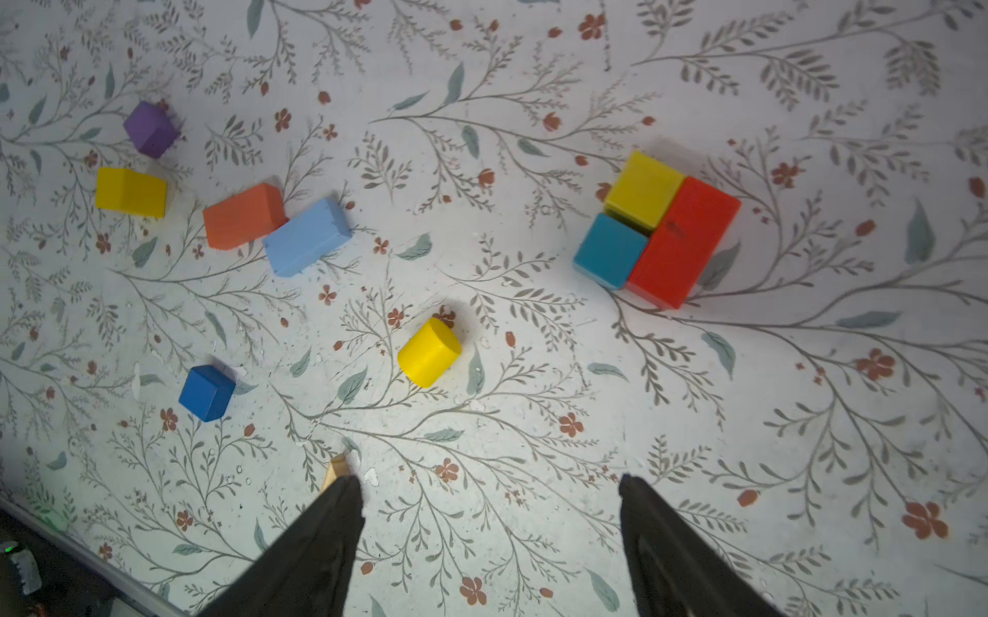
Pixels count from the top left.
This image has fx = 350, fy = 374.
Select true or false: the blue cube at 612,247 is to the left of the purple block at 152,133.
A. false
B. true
A.
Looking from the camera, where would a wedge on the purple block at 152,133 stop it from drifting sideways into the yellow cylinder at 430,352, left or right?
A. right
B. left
A.
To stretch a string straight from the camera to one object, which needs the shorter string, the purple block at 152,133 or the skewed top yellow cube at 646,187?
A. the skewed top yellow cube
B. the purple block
A.
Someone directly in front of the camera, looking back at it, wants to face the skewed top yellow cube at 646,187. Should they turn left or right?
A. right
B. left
B.
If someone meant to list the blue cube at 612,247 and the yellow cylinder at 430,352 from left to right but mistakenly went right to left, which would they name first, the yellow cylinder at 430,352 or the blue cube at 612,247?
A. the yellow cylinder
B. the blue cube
B.
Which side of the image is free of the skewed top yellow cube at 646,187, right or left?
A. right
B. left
B.
